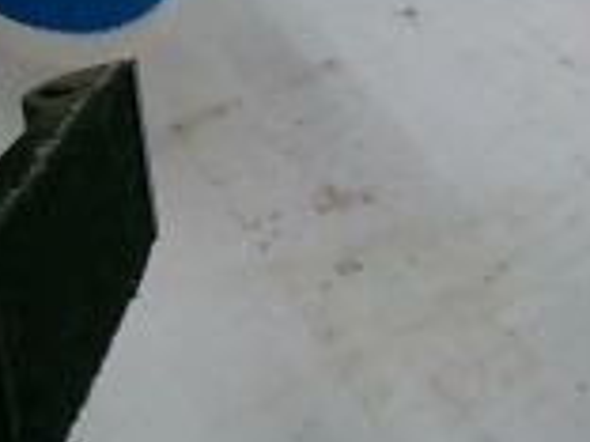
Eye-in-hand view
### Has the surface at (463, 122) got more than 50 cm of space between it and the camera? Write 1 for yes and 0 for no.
0

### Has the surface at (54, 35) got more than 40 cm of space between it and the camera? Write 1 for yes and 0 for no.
0

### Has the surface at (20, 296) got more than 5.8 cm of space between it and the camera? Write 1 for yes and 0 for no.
1

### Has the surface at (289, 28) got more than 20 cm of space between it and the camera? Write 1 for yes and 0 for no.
1

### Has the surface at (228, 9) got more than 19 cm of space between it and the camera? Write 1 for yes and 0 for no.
1

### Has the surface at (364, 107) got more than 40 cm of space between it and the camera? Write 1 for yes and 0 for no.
0

